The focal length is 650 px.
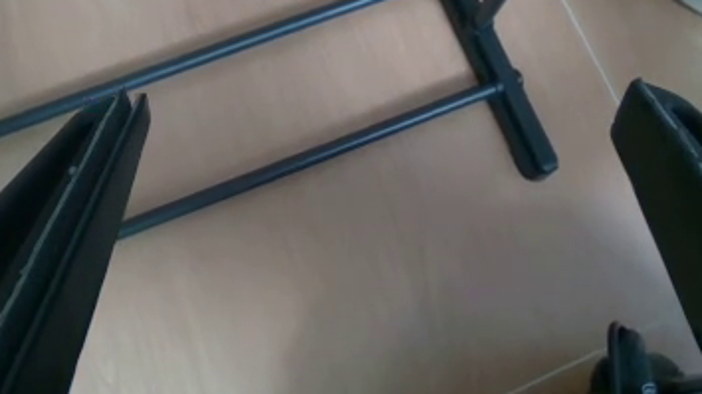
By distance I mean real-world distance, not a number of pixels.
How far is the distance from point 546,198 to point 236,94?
395 millimetres

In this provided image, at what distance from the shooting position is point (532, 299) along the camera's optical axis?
76.8 cm

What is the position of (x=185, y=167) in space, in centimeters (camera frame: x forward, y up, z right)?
(75.6, 3.6, -19.5)

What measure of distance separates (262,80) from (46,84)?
0.853 ft

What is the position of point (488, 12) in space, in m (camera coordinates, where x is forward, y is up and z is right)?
(0.735, 0.214, 0.160)

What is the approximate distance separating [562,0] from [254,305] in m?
0.549

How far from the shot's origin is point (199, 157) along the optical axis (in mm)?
760

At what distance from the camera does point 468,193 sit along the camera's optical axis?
78.1 centimetres

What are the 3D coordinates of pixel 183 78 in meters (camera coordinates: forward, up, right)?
(0.774, 0.146, -0.204)

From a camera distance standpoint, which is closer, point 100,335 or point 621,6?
point 100,335

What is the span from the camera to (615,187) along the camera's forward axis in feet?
2.614

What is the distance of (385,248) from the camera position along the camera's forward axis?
30.01 inches

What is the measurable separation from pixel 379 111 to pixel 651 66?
359 millimetres

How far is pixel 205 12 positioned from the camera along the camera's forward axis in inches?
31.06

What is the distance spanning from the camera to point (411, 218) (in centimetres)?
77.1

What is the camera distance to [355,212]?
0.765m

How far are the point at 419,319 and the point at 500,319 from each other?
0.309 feet

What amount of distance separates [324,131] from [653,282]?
429mm

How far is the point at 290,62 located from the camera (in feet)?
2.587
